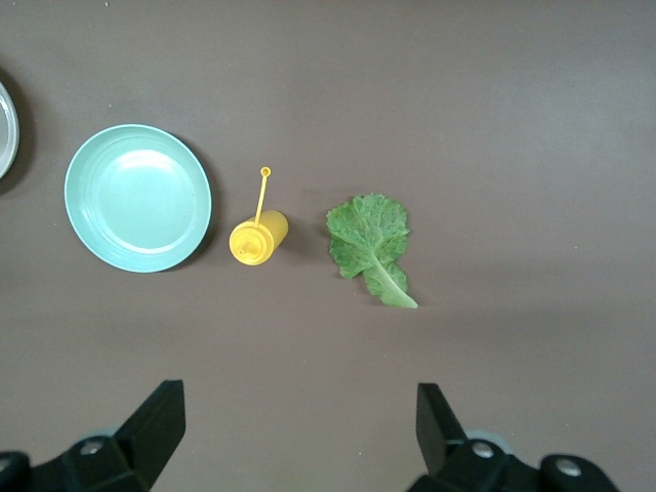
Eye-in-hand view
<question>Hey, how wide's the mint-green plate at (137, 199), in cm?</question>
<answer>roughly 19.7 cm</answer>
